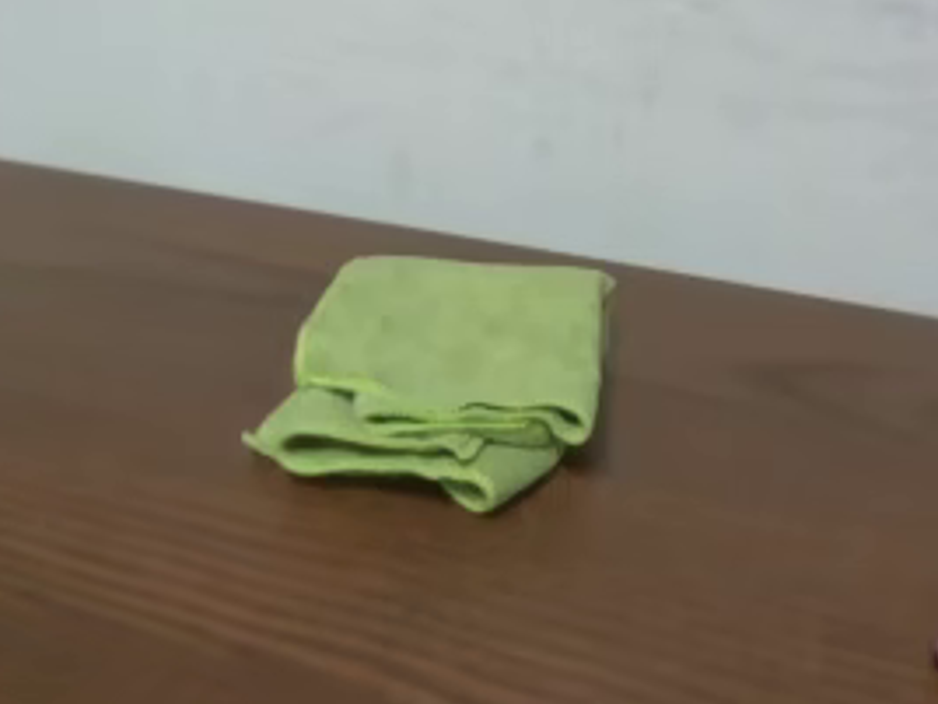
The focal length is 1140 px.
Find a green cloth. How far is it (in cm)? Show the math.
Pixel: (449, 348)
Opposite edges: (296, 364), (595, 396)
Span in the image = sqrt((595 - 296)**2 + (396 - 364)**2) = 301 px
Real span ~ 11.6 cm
Depth = focal length * real span / span in the image = 1140 * 11.6 / 301 = 43.9 cm
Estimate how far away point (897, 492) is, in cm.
45.2
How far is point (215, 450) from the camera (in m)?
0.450
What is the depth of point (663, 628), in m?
0.376
